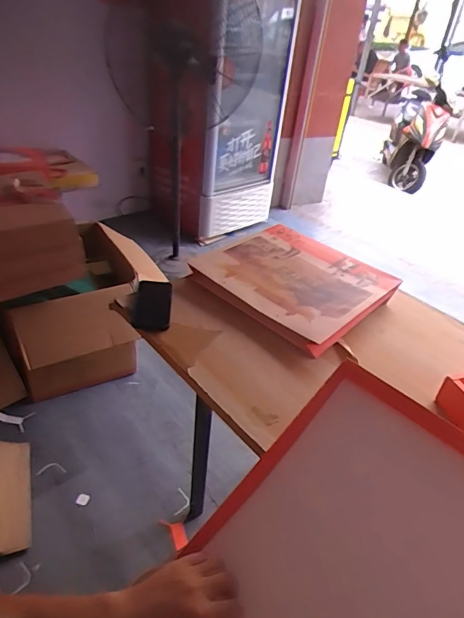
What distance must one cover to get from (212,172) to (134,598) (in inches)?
93.41

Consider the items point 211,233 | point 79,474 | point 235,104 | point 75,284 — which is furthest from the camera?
point 211,233

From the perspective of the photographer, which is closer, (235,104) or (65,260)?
(65,260)

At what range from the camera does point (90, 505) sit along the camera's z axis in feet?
4.417

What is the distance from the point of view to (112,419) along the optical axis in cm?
161.6

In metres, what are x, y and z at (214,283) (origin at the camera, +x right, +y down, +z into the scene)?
(-0.040, -0.059, 0.972)

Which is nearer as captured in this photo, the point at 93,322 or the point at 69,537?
the point at 69,537

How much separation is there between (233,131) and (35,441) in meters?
2.057

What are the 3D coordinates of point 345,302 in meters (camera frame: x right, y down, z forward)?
(0.251, -0.014, 0.937)

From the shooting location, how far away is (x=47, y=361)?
1.380 m

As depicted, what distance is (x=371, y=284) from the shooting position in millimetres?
1024

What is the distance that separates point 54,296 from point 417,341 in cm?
114.5

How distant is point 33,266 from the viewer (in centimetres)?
120.9

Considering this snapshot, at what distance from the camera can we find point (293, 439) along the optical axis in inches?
24.54

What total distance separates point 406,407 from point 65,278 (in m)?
1.059

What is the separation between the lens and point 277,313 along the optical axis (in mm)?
899

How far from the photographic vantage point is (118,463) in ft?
4.830

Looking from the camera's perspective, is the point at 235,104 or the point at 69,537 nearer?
the point at 69,537

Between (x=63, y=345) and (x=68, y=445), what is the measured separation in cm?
37.2

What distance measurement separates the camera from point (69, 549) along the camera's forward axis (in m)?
1.220

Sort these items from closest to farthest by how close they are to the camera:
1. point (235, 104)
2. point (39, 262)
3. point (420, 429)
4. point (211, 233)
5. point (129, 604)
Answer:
point (129, 604)
point (420, 429)
point (39, 262)
point (235, 104)
point (211, 233)

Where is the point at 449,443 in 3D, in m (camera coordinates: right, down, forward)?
(0.280, 0.173, 0.547)

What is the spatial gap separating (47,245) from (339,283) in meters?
0.790
